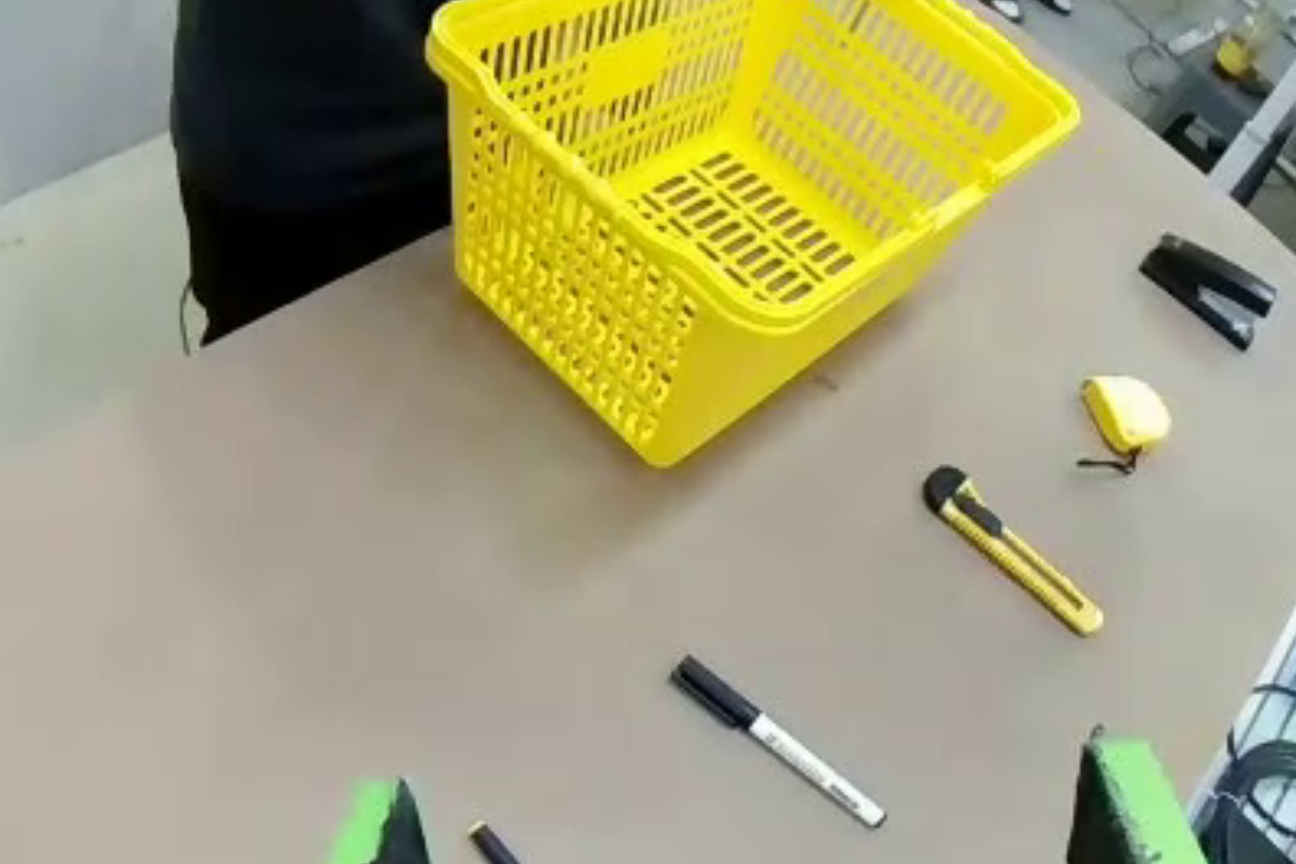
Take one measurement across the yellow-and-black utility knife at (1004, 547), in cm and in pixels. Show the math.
True span ~ 14.3 cm
Opposite edges: (931, 475), (1089, 632)
Apparent span = sqrt((1089 - 931)**2 + (632 - 475)**2) = 223 px
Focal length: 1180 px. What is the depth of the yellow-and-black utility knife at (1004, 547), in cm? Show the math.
Distance = focal length * true span / apparent span = 1180 * 14.3 / 223 = 75.7 cm
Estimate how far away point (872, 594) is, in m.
0.688
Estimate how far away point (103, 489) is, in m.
0.585
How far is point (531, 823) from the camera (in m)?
0.552
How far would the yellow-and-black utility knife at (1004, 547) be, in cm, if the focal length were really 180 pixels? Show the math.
Distance = focal length * true span / apparent span = 180 * 14.3 / 223 = 11.5 cm
